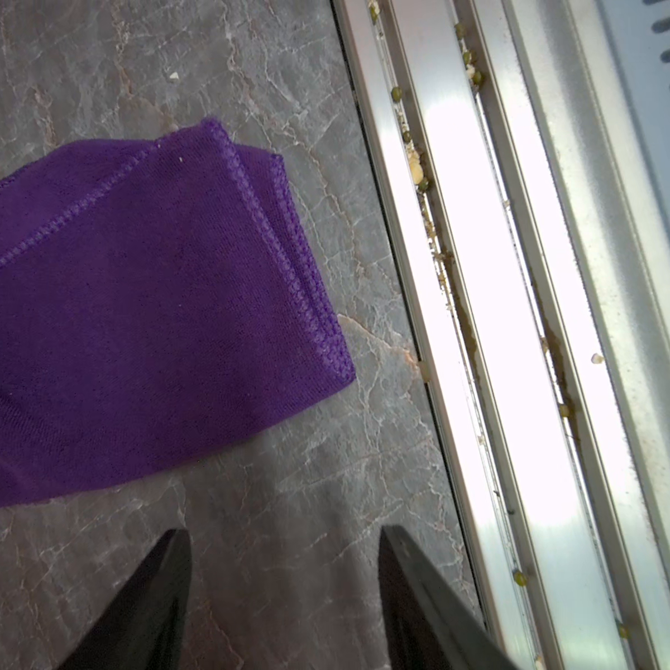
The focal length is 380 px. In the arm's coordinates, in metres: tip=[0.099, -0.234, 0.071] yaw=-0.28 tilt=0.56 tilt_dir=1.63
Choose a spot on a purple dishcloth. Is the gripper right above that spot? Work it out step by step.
Purple dishcloth: at (96, 324)
Going straight down, the gripper lands at: (316, 469)
Error right in the picture ≈ -0.101 m
Error up in the picture ≈ 0.058 m
Picture right, in the arm's axes = (cos(yaw), sin(yaw)) = (cos(-0.28), sin(-0.28)) = (0.961, -0.276)
Picture up, in the arm's axes = (-sin(yaw), cos(yaw)) = (0.276, 0.961)
Move = error right · picture right + error up · picture up = -0.101 · (0.961, -0.276) + 0.058 · (0.276, 0.961) = (-0.081, 0.084) m
Target = tip + move = (0.099, -0.234) + (-0.081, 0.084) = (0.018, -0.150) m
Distance to move = √((-0.081)² + 0.084²) = 0.117 m
Lined up (within 0.02 m)? 0.117 ≥ 0.02, so no
